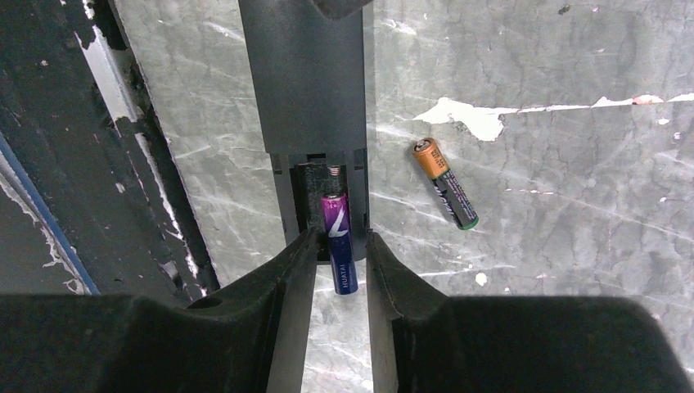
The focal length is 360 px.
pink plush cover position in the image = Not visible
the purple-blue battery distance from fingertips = 0.4 cm
